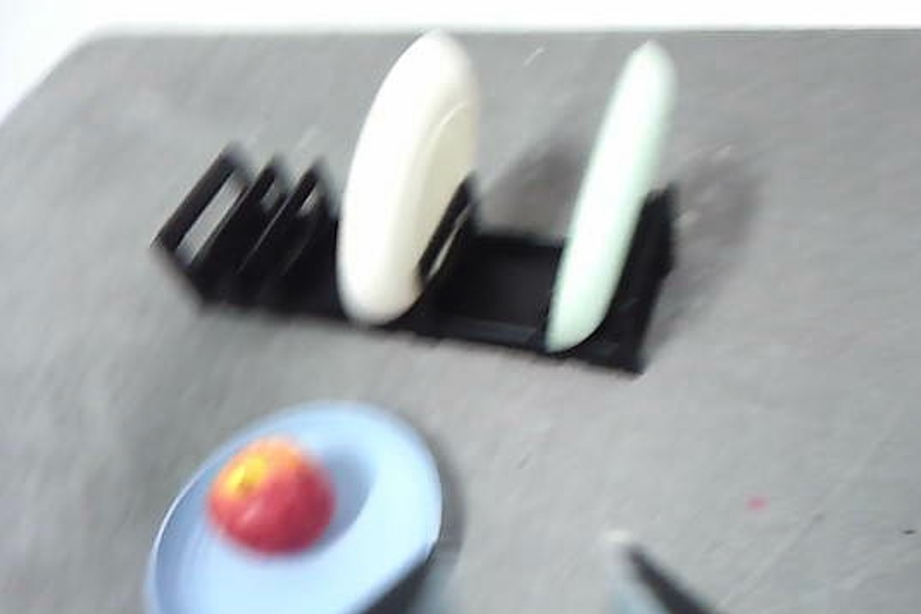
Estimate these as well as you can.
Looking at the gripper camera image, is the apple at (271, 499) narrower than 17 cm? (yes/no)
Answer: Yes.
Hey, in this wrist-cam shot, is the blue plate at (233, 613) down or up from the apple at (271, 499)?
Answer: down
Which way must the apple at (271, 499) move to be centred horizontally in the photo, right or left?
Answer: right
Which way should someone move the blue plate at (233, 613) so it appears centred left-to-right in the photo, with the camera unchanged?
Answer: right
